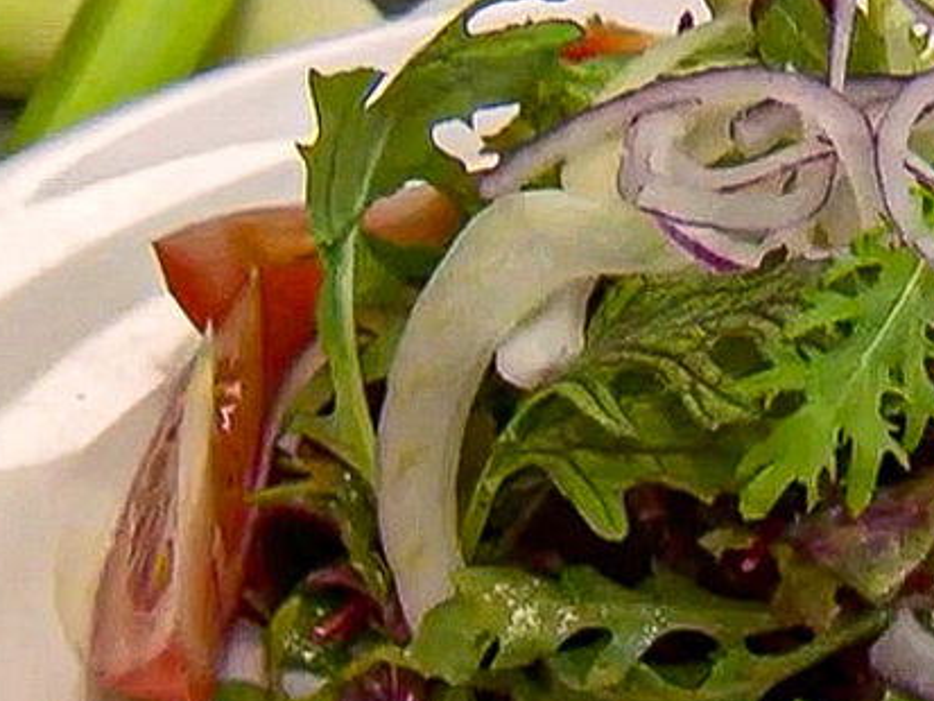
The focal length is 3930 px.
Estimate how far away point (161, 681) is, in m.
0.419
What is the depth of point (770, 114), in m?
0.429
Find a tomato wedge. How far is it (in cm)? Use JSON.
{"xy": [218, 442], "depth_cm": 43.5}
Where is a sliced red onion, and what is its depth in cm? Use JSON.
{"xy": [706, 93], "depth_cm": 42.6}
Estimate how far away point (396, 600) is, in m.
0.435
